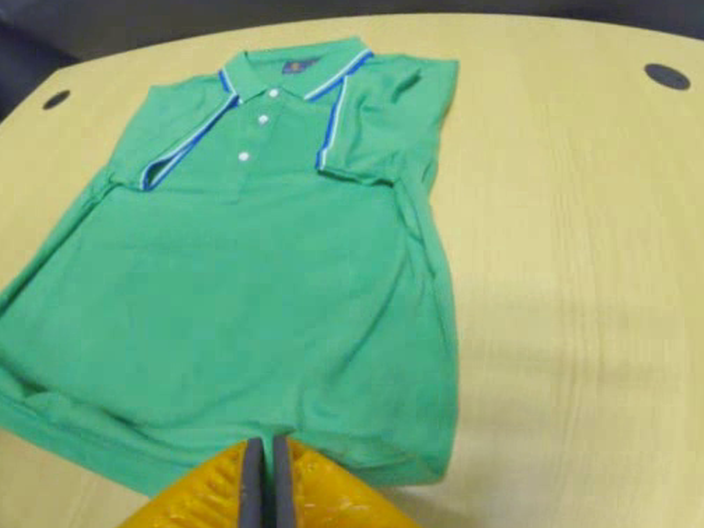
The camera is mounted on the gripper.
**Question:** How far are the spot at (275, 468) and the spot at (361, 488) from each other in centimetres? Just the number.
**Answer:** 2.7

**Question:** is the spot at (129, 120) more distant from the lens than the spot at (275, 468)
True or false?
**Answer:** True

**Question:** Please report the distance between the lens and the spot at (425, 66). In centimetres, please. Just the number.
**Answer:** 41.5

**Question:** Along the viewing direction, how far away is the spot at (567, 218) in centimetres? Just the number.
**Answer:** 27.7

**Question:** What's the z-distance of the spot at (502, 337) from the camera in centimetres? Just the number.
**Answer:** 23.6

